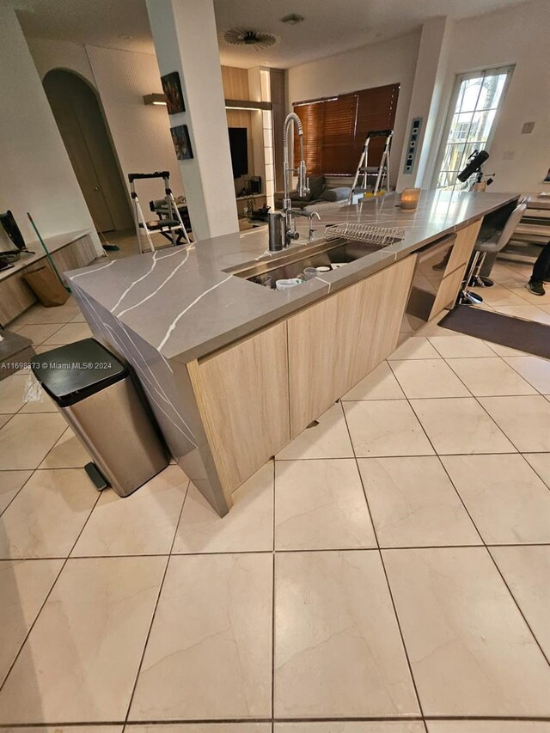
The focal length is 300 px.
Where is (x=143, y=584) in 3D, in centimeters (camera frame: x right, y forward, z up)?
(-49, 110, -81)

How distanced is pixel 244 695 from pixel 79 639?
573mm

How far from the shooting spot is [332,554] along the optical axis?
3.79 ft

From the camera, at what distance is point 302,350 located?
1215 mm

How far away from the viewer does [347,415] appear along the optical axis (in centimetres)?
173

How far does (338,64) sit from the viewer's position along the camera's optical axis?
18.0ft

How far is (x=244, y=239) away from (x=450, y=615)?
1991mm

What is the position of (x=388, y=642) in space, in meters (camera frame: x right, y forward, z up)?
(0.36, 0.95, -0.88)

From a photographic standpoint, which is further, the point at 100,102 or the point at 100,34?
the point at 100,102

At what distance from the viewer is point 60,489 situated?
56.5 inches

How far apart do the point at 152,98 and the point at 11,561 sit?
663 centimetres

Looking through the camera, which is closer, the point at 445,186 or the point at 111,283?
the point at 111,283

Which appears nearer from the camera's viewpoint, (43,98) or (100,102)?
(43,98)

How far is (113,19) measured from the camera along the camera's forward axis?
11.8 feet

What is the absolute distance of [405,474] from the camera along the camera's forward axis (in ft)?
4.65

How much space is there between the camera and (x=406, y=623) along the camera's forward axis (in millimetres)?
987

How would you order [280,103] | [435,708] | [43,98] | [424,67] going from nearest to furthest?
[435,708] < [43,98] < [424,67] < [280,103]

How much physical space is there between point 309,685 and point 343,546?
41 centimetres

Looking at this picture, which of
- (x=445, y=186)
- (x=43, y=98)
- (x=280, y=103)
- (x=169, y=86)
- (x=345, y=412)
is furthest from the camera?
(x=280, y=103)

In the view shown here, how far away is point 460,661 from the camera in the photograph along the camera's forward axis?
911mm

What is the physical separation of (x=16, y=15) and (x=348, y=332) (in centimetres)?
541

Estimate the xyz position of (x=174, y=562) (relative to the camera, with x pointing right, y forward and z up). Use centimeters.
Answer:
(-39, 115, -76)

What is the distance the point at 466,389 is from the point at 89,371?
2.07 m
